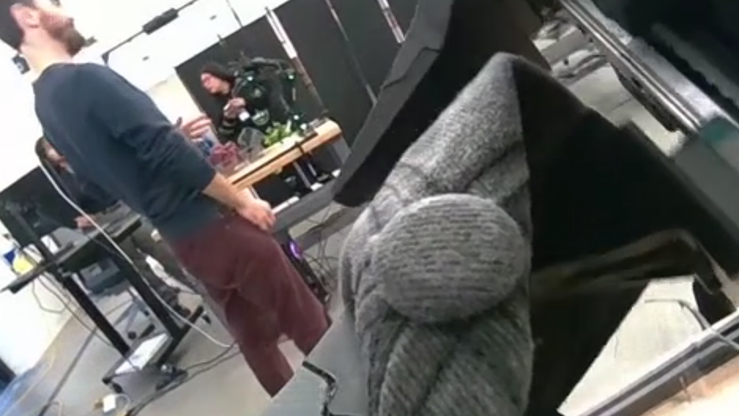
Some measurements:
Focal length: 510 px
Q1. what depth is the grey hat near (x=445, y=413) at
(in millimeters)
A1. Around 62 mm

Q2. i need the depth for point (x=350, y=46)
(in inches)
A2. Around 182.0 in

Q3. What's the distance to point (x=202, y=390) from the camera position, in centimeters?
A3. Around 273.9 cm

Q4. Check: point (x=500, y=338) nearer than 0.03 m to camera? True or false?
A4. False

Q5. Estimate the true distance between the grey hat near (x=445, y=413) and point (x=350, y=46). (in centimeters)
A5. Around 478.9 cm

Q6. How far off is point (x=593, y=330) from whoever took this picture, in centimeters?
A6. Around 11.6 cm

